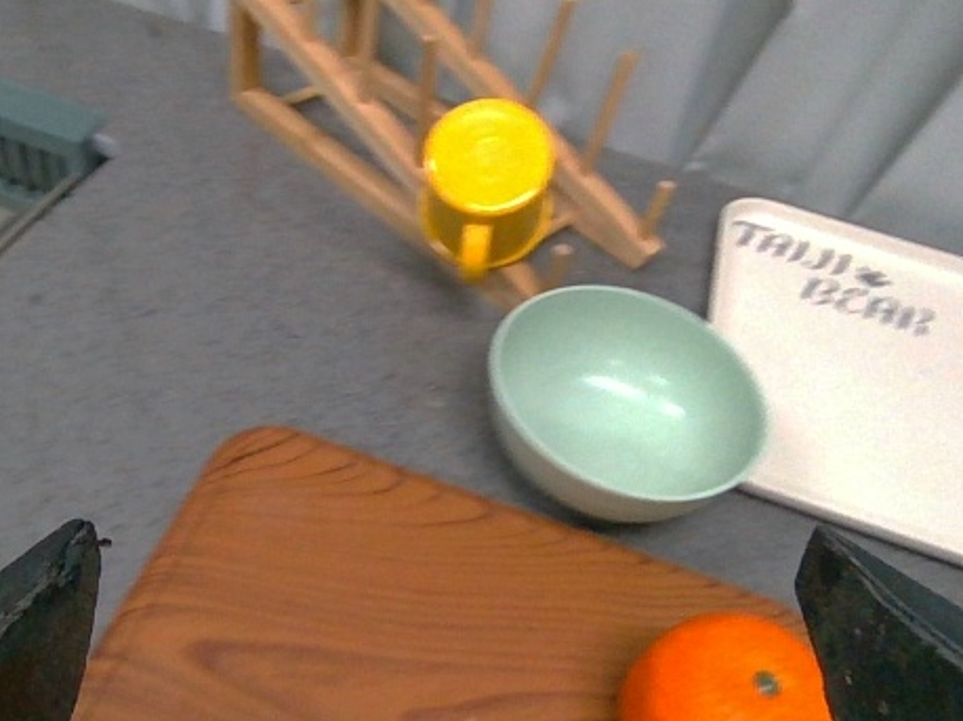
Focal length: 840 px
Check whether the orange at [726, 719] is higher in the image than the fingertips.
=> No.
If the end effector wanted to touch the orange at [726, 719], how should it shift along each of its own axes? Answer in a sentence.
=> The fingertips will meet the orange at [726, 719] after a gripper-frame move of 11.4 centimeters to the right, 16.8 centimeters down and 11.2 centimeters forward.
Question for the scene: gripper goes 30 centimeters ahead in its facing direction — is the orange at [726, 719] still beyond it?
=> no
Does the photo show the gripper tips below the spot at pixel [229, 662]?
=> No.
